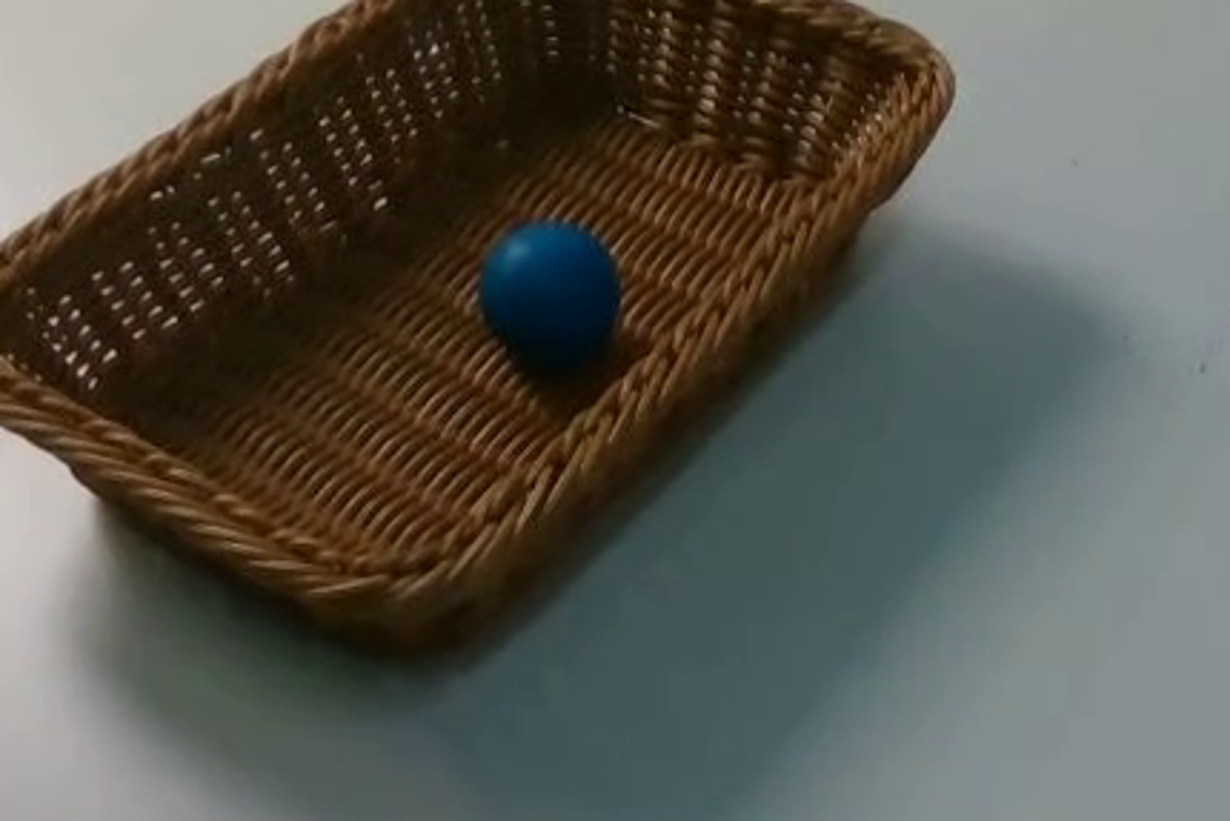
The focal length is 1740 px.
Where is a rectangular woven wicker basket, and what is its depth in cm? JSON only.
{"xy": [238, 333], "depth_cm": 57.1}
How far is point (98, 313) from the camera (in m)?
0.53
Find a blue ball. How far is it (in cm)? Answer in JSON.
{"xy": [550, 290], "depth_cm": 52.8}
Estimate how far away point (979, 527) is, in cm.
52.3
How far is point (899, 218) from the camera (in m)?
0.62
